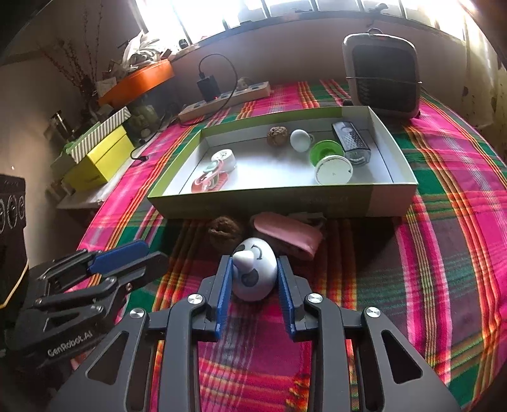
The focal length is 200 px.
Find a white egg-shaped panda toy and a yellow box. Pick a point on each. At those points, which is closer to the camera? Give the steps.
White egg-shaped panda toy: pixel (254, 260), depth ≈ 11.4 cm
Yellow box: pixel (103, 162), depth ≈ 37.9 cm
Compare the depths: 11.4 < 37.9
Answer: white egg-shaped panda toy
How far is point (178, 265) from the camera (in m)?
0.163
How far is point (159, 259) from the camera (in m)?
0.124
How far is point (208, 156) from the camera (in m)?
0.273
